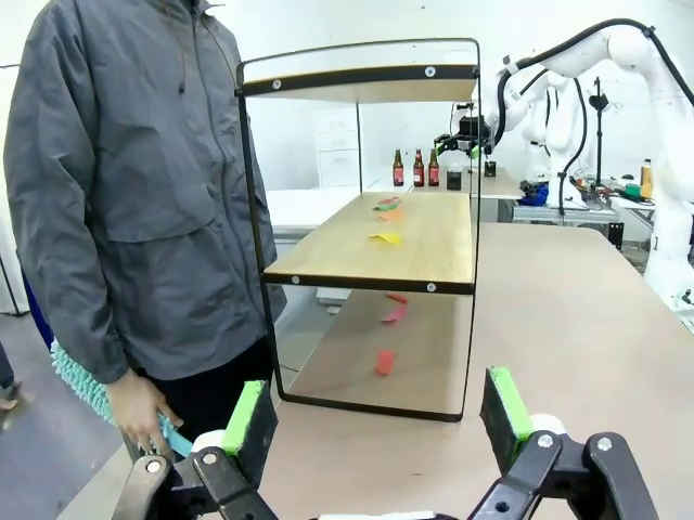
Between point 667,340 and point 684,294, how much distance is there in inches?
18.94

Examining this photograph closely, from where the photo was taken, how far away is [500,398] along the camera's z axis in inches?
4.51

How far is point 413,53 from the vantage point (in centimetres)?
27.4

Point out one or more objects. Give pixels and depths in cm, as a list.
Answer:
- teal duster (80, 379): 52.8 cm
- shelf (381, 233): 46.0 cm

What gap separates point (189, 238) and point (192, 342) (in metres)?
0.15

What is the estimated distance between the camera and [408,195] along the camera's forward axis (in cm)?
67.1

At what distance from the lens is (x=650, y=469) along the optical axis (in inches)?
10.54

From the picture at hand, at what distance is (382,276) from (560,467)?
0.899 ft

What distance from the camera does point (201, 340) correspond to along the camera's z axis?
55.5 centimetres

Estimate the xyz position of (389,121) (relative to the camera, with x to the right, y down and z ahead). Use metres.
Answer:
(0.342, -1.269, 3.281)

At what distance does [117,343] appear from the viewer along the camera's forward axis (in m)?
0.48

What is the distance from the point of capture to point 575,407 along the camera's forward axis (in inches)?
14.80

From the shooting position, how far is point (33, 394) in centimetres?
150.3

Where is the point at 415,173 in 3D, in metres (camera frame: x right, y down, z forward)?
(0.389, -0.556, 2.291)

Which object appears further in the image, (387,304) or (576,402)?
(387,304)

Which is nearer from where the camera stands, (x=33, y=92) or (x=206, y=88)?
(x=33, y=92)

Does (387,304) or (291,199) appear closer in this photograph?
(387,304)

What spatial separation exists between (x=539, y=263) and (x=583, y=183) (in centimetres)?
219.2
